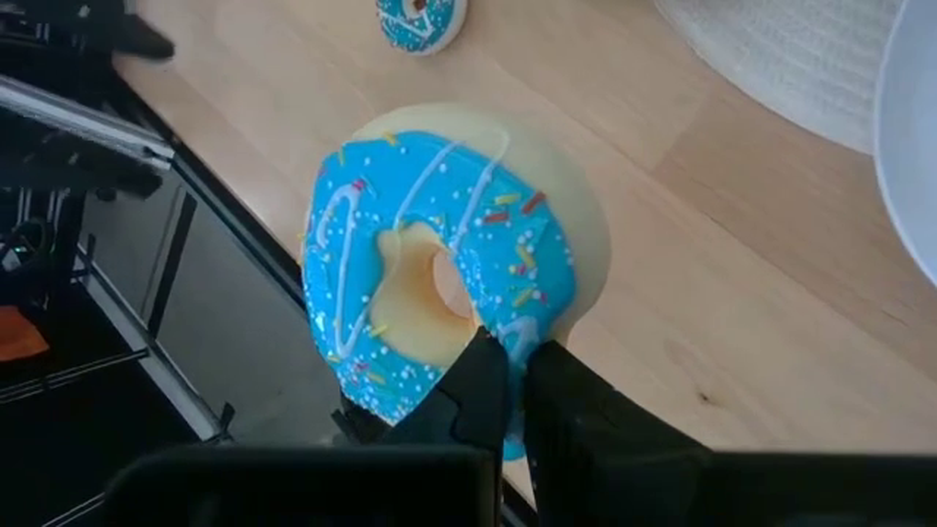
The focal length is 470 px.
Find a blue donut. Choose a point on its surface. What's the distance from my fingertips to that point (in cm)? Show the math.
Where the fingertips would meet: at (513, 343), depth ≈ 10.9 cm
Blue donut: at (428, 30), depth ≈ 23.3 cm
Ahead = object depth - fingertip depth = 23.3 - 10.9 = 12.4 cm
Right of the fingertips ≈ -3.0 cm
Down from the fingertips ≈ -13.4 cm
Distance = sqrt(ahead^2 + right^2 + down^2) = sqrt(12.4^2 + (-3.0)^2 + (-13.4)^2) = 18.5 cm
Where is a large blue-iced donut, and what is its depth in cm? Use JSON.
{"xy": [417, 198], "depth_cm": 9.6}
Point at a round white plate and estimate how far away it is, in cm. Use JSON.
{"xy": [905, 95], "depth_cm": 15.4}
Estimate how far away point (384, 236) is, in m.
0.104
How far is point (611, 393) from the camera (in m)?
0.067
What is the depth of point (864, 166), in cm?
17.5
